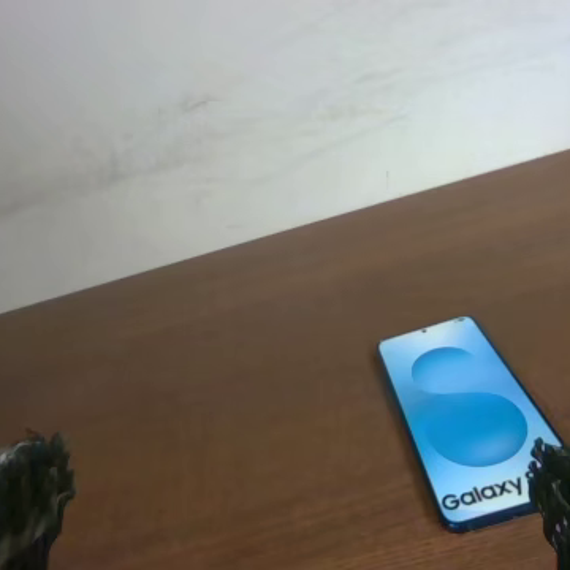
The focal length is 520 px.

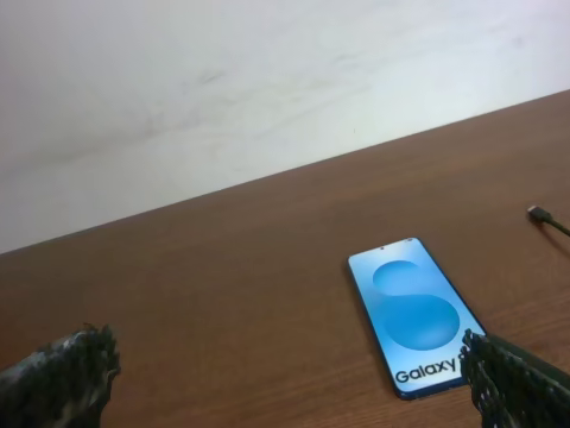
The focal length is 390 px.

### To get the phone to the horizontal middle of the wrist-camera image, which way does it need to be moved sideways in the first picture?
left

